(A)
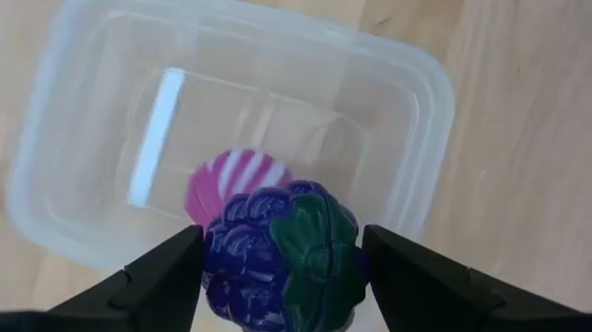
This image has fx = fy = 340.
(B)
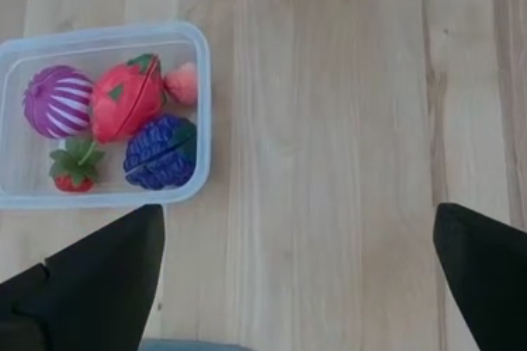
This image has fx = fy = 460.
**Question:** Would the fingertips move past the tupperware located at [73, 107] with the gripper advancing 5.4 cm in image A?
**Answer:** No.

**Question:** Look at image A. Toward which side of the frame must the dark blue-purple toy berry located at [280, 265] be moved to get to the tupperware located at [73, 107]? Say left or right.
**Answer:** left

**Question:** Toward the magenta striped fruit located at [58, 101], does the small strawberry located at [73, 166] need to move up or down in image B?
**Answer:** up

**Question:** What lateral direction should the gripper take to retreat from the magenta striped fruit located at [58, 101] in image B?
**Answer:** right

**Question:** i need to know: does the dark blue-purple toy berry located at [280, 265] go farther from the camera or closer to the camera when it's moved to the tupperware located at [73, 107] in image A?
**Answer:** farther

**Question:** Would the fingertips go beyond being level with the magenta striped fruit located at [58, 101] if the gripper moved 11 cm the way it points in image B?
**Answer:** No.

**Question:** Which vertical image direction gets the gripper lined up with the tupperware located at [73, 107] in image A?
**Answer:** up

